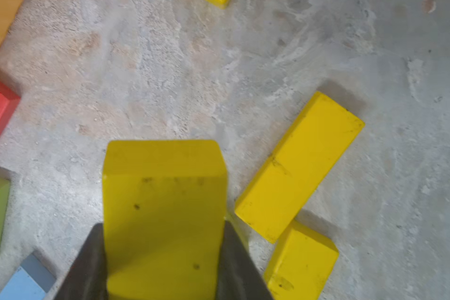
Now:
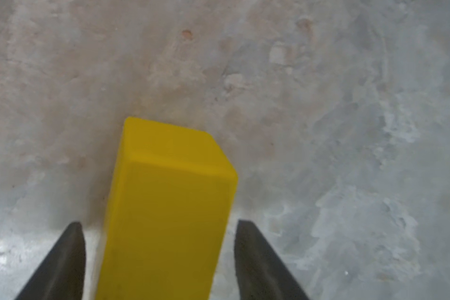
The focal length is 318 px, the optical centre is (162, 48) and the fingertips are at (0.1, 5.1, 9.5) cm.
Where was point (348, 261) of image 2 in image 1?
[326, 25]
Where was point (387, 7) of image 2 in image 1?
out of view
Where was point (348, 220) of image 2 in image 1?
[332, 1]
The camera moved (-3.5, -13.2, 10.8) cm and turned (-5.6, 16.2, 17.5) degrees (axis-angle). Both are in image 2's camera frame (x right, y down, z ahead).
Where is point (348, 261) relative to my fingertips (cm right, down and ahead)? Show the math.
Match in image 1: (326, 25)
Lens distortion: small
With the camera's turn undone = (326, 25) rotated by (5.6, -16.2, -17.5) degrees = (210, -35)
Parallax in y = -35 - 261 = -296 px
Pixels from centre = -35 - 48 = -83 px
Depth = (focal length · move down - pixels from centre · move ahead) / parallax = (318 · (-13.2) - (-83) · 10.8) / (-296) = (-4197.6 - (-896.4)) / (-296) = -3301.2 / (-296) = 11.2 cm
Right of the camera ≈ 6.6 cm
Down from the camera ≈ 7.0 cm
Offset = (right, down, depth) - fingertips = (6.6, 7.0, 11.2) - (0.1, 5.1, 9.5) = (6.5, 1.9, 1.7) cm
Would the fingertips close on that exact spot? no
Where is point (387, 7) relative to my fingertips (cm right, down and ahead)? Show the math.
Match in image 1: out of view, so can't triangulate
Depth ≈ 10.9 cm
Right of the camera = (x - centre x) · depth / focal length = (387 - 162) · 10.9 / 318 = 7.7 cm
Down from the camera = (y - centre y) · depth / focal length = (7 - 48) · 10.9 / 318 = -1.4 cm
Offset = (right, down, depth) - fingertips = (7.7, -1.4, 10.9) - (0.1, 5.1, 9.5) = (7.6, -6.5, 1.4) cm
Would the fingertips close on that exact spot? no
